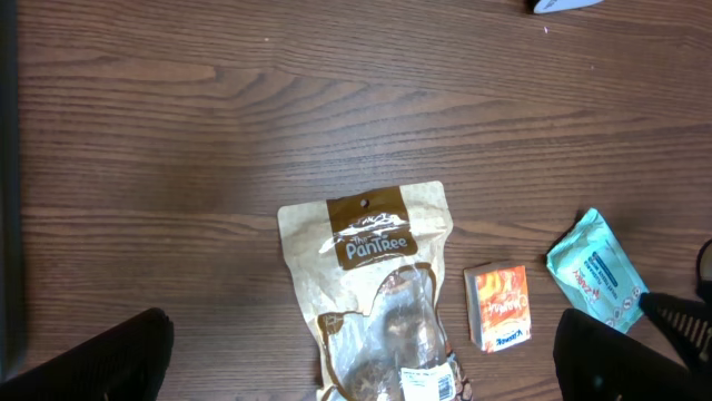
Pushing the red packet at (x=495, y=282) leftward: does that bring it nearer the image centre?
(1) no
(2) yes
(2)
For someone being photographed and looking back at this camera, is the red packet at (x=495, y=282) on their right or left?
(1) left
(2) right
(1)
